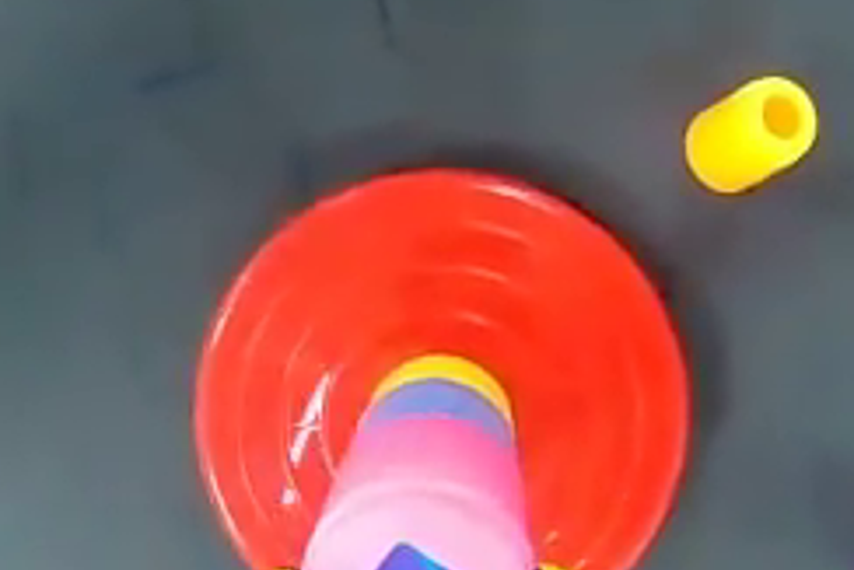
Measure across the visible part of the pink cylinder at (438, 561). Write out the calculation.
Physical size ≈ 3.6 cm
Opposite edges: (306, 555), (533, 567)
Size in pixels = √((533 - 306)² + (567 - 555)²) = 227 px
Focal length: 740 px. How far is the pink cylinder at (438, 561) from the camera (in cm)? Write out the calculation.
Depth = focal length · physical size / size in pixels = 740 · 3.6 / 227 = 11.7 cm
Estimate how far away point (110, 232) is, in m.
0.26
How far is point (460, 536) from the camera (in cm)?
10.8
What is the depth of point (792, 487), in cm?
25.4
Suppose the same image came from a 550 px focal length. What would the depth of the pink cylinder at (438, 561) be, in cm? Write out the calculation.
Depth = focal length · physical size / size in pixels = 550 · 3.6 / 227 = 8.7 cm
